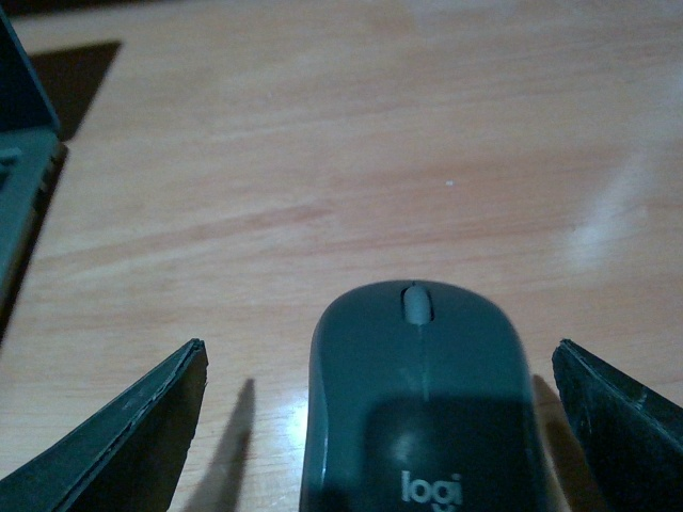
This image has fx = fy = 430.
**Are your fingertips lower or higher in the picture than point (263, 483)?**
In the picture, the fingertips appear higher than point (263, 483).

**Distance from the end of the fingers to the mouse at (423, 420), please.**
Close to 1.8 cm.

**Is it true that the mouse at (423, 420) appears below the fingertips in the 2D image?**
Yes.

